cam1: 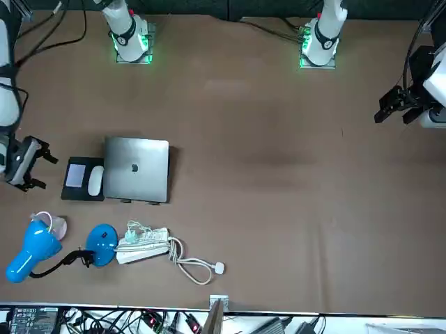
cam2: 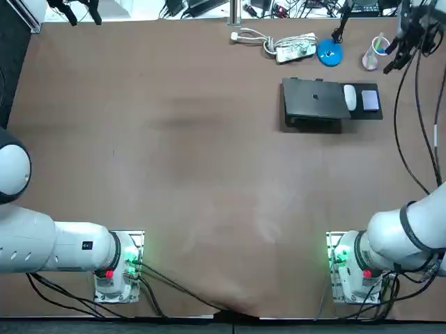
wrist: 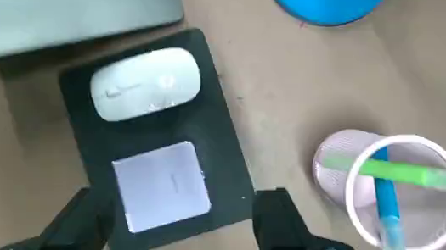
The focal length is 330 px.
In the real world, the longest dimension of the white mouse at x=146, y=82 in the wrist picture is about 11.3 centimeters.
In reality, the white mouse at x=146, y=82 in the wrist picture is 5.8 centimeters wide.
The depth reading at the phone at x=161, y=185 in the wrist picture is 34.2 centimeters.
